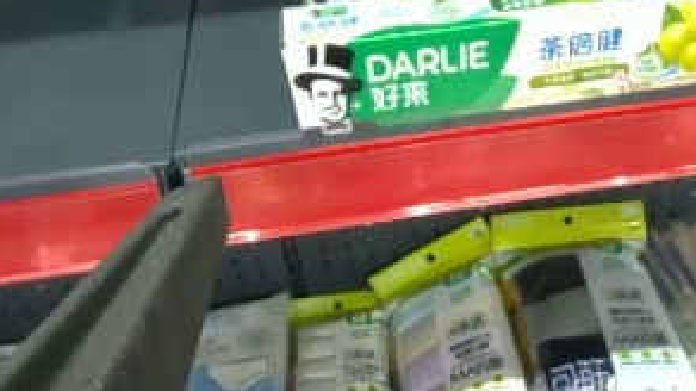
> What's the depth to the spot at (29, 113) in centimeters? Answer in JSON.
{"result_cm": 45.7}
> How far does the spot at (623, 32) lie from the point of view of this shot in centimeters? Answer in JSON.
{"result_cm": 37.1}
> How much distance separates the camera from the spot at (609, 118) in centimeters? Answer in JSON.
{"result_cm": 39.2}
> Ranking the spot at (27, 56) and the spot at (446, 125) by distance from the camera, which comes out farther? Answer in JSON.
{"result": "spot at (27, 56)"}
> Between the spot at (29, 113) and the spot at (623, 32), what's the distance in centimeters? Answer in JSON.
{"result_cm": 31.9}
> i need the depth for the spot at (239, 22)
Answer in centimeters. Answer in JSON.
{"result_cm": 50.3}
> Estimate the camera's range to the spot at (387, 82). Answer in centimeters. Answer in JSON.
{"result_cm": 38.7}
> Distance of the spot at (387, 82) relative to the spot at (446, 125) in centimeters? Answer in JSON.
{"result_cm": 3.8}
